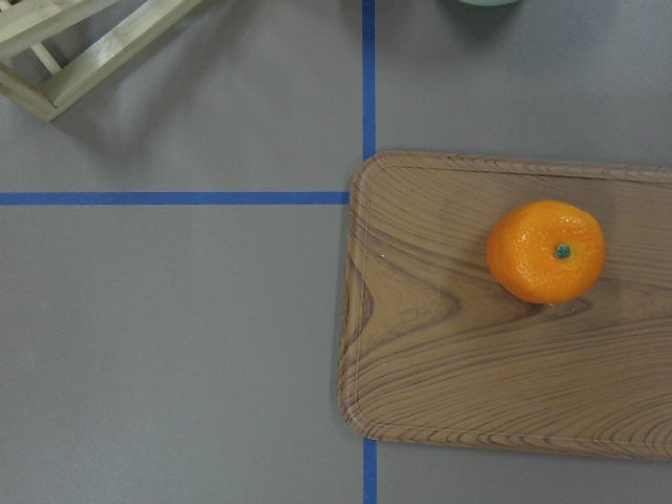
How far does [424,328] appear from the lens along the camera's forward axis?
36.1 centimetres

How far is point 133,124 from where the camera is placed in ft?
1.278

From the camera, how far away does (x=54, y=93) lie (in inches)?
14.81

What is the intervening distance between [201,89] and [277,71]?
63mm

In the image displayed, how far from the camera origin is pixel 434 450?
1.191ft

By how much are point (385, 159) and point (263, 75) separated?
4.75 inches

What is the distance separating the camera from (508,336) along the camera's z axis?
357 mm

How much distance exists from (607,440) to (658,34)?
1.042 ft

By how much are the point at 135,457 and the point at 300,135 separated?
0.908ft

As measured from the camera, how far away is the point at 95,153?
388 mm

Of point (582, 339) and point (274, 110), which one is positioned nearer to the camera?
point (582, 339)

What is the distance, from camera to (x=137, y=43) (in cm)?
38.4

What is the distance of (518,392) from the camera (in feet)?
1.152

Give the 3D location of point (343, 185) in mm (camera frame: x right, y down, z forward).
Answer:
(6, -54, 382)

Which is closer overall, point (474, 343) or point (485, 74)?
point (474, 343)

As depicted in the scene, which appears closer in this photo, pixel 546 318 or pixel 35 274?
pixel 546 318

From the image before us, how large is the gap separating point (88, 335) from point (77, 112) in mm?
178

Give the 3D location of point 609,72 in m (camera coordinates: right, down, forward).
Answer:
(0.216, -0.144, 0.384)

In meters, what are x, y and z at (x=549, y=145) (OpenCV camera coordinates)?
(0.166, -0.085, 0.381)

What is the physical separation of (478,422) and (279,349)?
0.155 metres

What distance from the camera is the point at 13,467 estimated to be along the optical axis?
370 mm
